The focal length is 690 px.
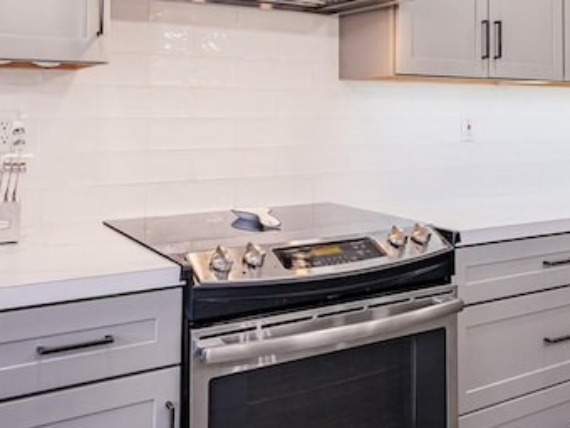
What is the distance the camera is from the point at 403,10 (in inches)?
89.2

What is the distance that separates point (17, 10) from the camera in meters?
1.71

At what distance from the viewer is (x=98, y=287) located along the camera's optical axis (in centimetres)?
145

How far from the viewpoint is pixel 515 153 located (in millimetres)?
2985

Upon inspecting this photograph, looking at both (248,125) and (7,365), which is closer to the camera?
(7,365)

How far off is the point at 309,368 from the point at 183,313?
0.35 m

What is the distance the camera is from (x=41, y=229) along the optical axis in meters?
2.02

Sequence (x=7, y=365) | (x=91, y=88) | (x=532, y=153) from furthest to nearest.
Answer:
(x=532, y=153), (x=91, y=88), (x=7, y=365)

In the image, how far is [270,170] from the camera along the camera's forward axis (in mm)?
2436

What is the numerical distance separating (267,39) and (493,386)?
135 centimetres

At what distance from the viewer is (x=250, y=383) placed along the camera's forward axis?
1607 millimetres

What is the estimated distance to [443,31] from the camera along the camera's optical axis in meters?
2.35

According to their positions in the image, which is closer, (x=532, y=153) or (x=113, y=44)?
(x=113, y=44)

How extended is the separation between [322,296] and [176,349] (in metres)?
0.37

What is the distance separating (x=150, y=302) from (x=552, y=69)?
1873 mm

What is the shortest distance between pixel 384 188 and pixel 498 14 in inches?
30.1

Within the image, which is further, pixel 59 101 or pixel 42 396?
pixel 59 101

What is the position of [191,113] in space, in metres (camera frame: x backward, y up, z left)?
(-2.28, 0.33, 0.30)

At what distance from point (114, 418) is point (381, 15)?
1.53 m

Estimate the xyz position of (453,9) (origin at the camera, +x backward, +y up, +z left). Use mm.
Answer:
(-2372, 711, -586)

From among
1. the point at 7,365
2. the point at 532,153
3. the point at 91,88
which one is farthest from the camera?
the point at 532,153

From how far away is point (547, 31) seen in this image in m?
2.60

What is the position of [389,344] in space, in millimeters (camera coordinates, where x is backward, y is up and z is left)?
(-1815, -342, -275)
